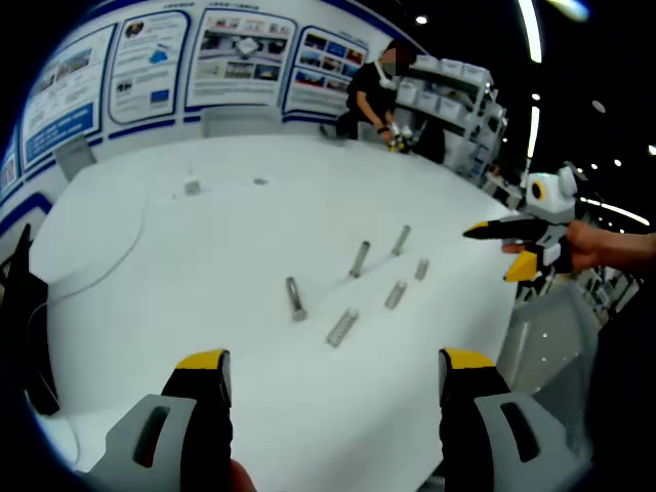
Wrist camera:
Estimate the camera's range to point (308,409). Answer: Relative to the camera, point (308,409) sits at a depth of 161 mm.
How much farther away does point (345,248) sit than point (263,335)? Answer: How much farther point (345,248) is than point (263,335) from the camera: 151 mm.
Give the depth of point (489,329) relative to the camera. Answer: In camera coordinates, point (489,329) has a depth of 281 mm.
